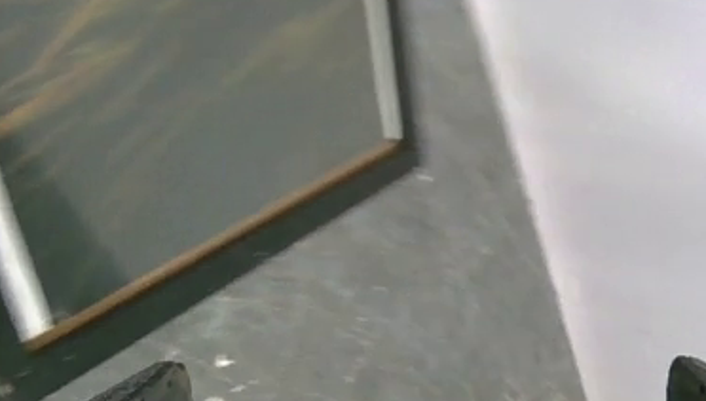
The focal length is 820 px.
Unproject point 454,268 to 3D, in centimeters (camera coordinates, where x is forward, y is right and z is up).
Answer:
(69.0, 8.7, -5.8)

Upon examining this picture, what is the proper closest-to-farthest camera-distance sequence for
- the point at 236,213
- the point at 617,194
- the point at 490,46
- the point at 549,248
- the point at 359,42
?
the point at 236,213
the point at 359,42
the point at 490,46
the point at 617,194
the point at 549,248

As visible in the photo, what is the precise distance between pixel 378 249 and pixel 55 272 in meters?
0.260

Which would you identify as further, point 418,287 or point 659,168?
point 659,168

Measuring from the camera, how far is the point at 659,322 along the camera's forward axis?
84.8 cm

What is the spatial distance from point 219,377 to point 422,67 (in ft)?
0.914

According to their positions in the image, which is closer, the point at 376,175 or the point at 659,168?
the point at 376,175

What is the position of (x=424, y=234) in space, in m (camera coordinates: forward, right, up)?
(0.644, 0.057, -0.028)

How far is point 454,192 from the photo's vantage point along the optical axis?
26.70 inches

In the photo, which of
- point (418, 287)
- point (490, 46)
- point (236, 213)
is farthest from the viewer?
point (490, 46)

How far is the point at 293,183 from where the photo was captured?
51.5cm

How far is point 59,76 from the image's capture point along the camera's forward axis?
0.386 meters

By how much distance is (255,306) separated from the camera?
0.499 m

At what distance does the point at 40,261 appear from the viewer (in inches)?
15.05

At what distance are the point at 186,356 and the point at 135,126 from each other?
129mm

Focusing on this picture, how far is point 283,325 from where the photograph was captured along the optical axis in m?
0.522

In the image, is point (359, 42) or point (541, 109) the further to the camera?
point (541, 109)

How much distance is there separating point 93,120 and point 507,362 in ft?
1.700

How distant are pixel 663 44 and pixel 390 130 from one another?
0.228 m

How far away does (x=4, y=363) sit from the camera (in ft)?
1.192

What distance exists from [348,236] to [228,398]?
0.463ft

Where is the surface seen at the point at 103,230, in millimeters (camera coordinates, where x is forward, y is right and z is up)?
(408, -119, -16)

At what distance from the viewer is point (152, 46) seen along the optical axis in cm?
42.6
